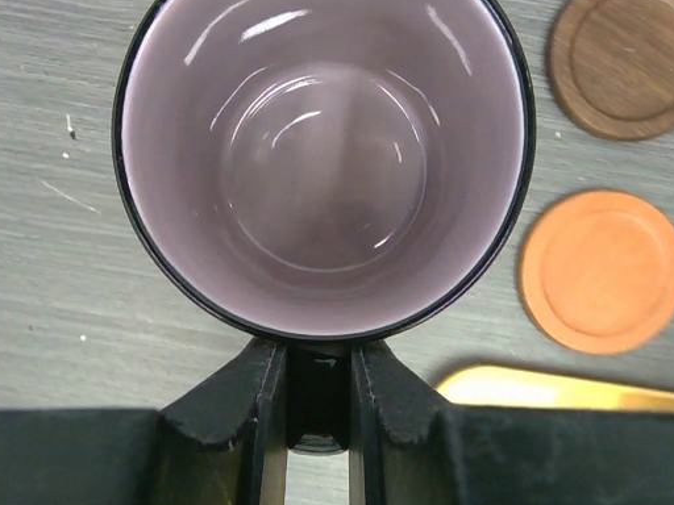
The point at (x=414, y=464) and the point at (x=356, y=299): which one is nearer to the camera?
point at (x=414, y=464)
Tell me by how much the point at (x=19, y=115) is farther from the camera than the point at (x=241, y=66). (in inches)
6.1
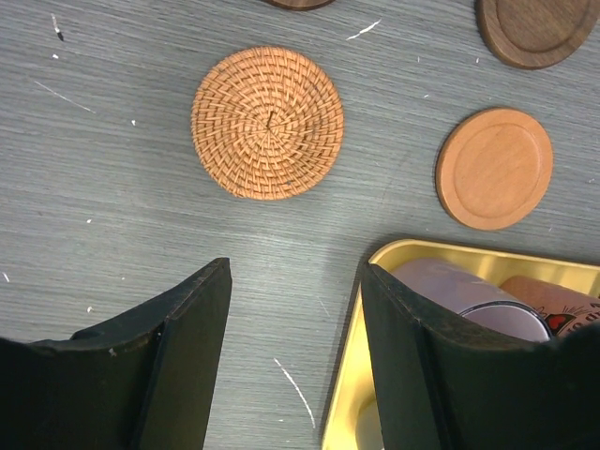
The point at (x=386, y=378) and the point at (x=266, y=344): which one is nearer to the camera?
point at (x=386, y=378)
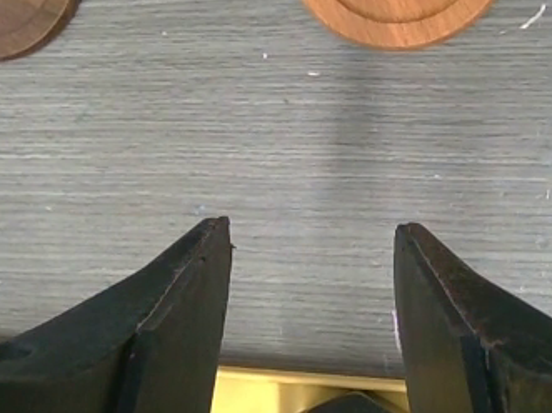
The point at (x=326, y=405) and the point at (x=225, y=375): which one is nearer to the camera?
point at (x=326, y=405)
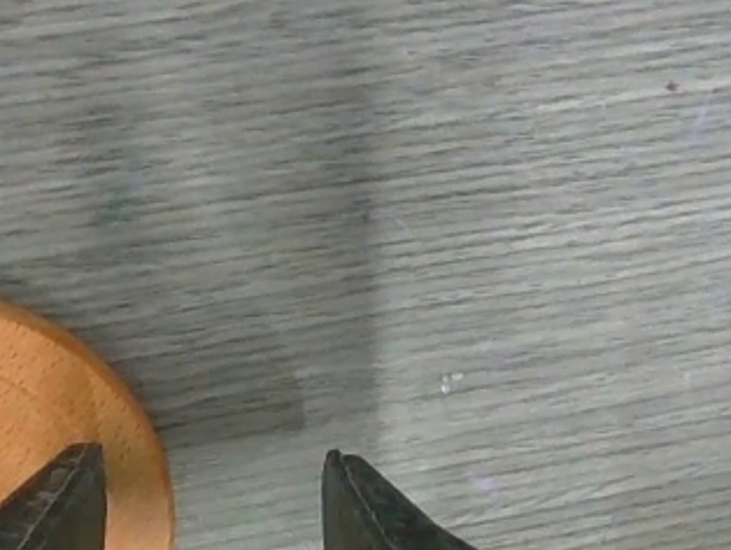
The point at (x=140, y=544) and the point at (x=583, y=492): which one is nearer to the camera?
point at (x=140, y=544)
